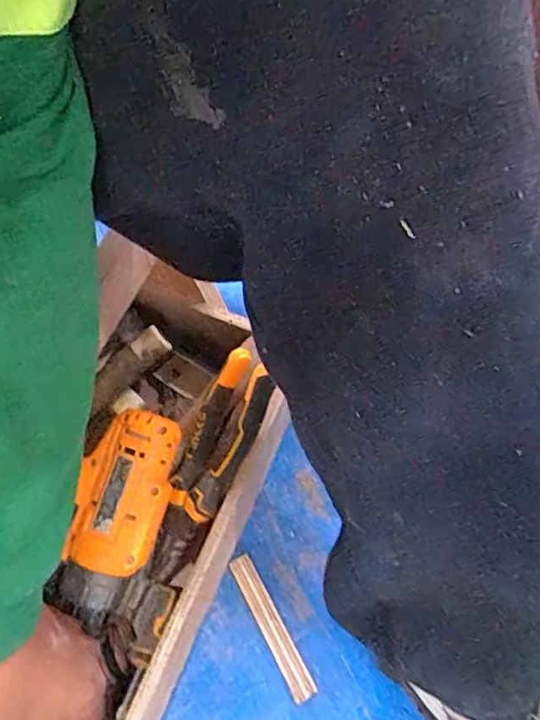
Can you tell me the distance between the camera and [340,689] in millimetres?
450

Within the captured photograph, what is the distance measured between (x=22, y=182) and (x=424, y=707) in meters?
0.423

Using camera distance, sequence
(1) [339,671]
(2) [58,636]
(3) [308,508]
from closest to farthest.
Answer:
(2) [58,636] → (1) [339,671] → (3) [308,508]

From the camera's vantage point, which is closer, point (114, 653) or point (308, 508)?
point (114, 653)

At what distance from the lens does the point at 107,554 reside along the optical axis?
40.3 centimetres

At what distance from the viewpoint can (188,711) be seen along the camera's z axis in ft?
1.475

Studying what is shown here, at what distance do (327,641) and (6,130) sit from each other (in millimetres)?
429

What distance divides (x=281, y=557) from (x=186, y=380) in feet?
0.597

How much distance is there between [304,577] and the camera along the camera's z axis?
487mm

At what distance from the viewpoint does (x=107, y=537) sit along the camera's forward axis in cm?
40.3

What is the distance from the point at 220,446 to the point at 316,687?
201 millimetres

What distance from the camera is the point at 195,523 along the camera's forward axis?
43.9cm

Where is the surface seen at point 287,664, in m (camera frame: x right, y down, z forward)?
(0.014, 0.243, 0.458)

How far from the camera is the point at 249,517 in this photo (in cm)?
50.7

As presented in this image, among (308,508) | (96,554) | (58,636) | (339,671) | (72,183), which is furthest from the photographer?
(308,508)

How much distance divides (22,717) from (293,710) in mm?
209

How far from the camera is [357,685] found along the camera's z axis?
1.483 feet

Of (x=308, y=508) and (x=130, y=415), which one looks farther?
(x=308, y=508)

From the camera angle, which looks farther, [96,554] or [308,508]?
[308,508]

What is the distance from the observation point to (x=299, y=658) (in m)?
0.459

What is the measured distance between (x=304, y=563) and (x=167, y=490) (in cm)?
14.5

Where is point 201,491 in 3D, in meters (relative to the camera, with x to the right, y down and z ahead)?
(-0.052, 0.100, 0.438)

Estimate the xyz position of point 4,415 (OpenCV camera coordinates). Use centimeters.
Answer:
(-11.5, 2.4, 25.0)
